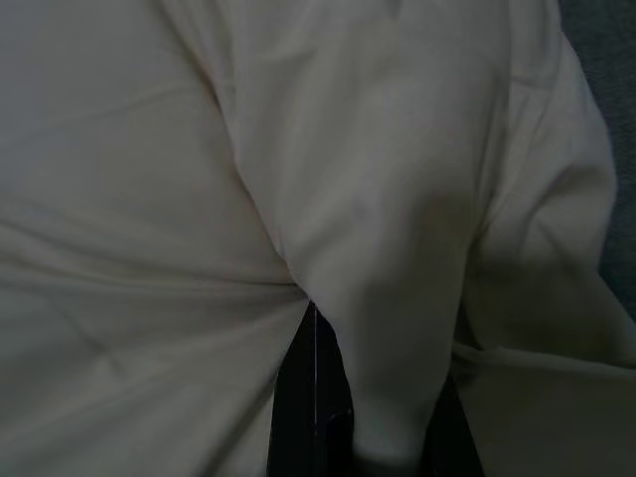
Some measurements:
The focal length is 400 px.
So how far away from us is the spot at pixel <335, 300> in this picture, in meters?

0.07 m

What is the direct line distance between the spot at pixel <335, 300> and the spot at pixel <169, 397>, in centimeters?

5 cm

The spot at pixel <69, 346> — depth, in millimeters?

99 mm

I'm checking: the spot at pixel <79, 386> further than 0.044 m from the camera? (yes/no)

yes

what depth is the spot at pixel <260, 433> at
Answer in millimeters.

87 mm

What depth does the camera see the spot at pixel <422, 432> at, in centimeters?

6 cm

